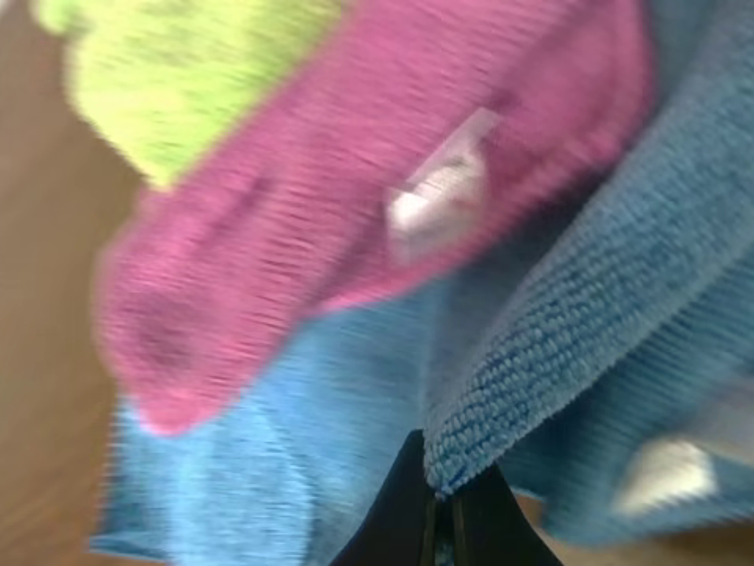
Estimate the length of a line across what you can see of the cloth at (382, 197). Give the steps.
Real size ≈ 5.5 cm
Edges: (303, 68), (430, 276)
Size in pixels = √((430 − 303)² + (276 − 68)²) = 244 px
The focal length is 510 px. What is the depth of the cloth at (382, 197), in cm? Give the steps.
Depth = focal length × real size ÷ size in pixels = 510 × 5.5 ÷ 244 = 11.5 cm
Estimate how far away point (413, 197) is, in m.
0.112
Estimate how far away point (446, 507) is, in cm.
6.8
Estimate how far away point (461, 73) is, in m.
0.104
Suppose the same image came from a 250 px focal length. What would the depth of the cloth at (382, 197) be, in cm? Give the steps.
Depth = focal length × real size ÷ size in pixels = 250 × 5.5 ÷ 244 = 5.6 cm
